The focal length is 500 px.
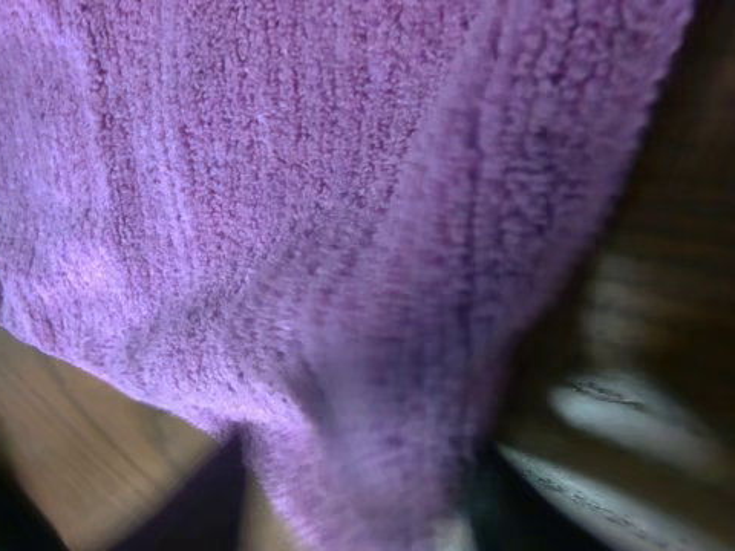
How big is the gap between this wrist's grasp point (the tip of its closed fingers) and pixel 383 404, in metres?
0.012

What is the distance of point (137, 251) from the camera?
5.76 inches

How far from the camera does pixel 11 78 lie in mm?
166

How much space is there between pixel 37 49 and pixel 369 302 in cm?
13.8

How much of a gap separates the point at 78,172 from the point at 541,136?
145 millimetres

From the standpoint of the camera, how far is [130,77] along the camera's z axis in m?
0.125

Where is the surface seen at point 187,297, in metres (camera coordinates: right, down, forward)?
(-0.051, 0.006, 0.138)

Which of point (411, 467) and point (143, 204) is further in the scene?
point (143, 204)

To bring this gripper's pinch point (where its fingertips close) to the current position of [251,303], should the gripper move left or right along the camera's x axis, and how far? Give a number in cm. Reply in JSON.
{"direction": "left", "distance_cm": 2.3}

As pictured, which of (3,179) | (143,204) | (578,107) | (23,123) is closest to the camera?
(578,107)

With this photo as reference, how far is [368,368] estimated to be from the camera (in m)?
0.100

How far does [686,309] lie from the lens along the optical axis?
0.074 m

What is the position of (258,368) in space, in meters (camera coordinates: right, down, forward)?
(-0.026, 0.022, 0.117)

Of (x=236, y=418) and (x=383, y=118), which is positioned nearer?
(x=383, y=118)

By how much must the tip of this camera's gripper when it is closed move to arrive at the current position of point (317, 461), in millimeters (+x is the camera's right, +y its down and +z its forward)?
(-7, 7, 16)

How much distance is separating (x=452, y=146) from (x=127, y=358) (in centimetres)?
13.5

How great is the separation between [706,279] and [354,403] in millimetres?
65

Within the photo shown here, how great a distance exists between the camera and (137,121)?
0.129 m

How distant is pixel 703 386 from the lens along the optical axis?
2.97 inches

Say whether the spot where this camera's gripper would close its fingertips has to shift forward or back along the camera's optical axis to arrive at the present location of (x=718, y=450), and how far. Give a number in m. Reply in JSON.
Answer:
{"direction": "back", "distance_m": 0.018}

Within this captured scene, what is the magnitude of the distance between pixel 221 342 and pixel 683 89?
10.7 centimetres

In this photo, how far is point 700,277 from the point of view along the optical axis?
72mm

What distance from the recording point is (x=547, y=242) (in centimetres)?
7.9

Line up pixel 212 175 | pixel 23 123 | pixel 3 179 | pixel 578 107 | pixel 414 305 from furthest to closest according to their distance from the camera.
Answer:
pixel 3 179
pixel 23 123
pixel 212 175
pixel 414 305
pixel 578 107

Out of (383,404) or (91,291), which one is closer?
(383,404)

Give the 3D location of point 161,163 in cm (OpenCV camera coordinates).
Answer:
(-5.4, -3.0, 12.8)

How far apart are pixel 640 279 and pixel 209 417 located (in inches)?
4.67
